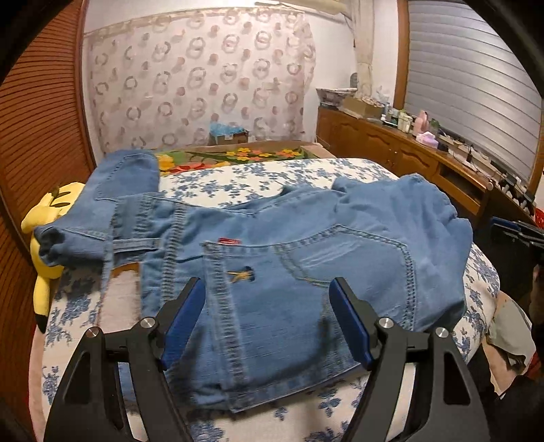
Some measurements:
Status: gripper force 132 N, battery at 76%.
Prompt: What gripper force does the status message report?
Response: The status message reports a gripper force of 132 N.

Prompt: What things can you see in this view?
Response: I can see jeans on a bed with a patterned cover, a yellow plush-looking item, a wooden cabinet, a curtain, window blinds and black gripper fingers.

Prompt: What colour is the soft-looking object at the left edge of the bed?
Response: Bright yellow

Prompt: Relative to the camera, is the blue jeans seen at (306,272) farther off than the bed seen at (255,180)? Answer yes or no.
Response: No

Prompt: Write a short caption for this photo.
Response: Denim garment spread on a bed

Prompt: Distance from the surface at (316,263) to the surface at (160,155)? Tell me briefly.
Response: From the surface at (160,155) to the surface at (316,263) it is 4.3 ft.

